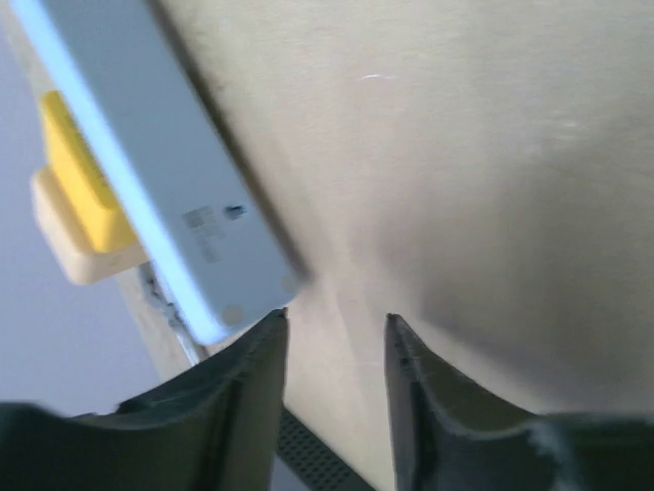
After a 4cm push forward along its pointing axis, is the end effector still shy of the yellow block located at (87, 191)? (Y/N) Y
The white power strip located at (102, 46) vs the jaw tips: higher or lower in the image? Higher
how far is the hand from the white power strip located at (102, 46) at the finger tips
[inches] About 5.7in
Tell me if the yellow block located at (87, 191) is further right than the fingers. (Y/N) N
